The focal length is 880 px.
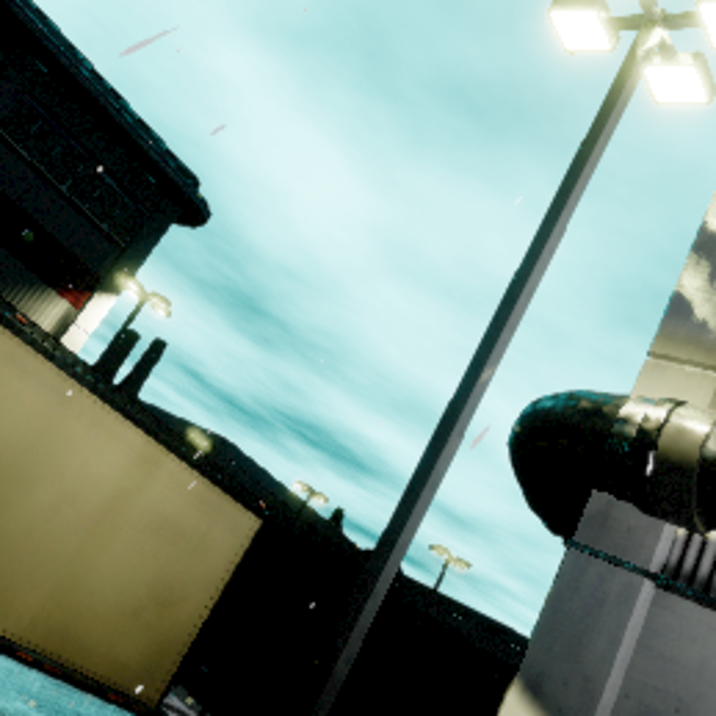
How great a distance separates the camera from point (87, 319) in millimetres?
33580

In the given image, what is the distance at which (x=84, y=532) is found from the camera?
10.6m

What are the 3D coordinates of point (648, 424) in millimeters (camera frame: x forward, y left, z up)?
(9153, -2905, -565)

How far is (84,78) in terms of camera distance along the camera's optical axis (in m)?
29.8

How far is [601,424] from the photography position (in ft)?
31.3

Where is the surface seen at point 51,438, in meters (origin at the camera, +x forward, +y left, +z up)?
(9.99, 3.33, -0.77)

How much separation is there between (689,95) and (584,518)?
197 inches

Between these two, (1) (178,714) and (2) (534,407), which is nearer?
(2) (534,407)

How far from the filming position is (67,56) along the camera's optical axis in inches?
1147

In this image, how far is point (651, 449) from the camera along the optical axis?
9033mm

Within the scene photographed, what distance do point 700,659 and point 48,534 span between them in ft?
22.6

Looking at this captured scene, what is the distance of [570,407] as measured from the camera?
9.95 meters

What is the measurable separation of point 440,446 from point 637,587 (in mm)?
3508

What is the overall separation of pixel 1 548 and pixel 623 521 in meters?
6.72

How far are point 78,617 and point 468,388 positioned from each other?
5686 millimetres

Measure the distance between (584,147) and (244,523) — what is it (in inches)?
267

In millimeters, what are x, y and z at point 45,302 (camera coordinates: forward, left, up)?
(32408, 11347, 2266)

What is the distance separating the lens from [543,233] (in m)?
8.42

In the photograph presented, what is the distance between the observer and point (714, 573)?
9.86m
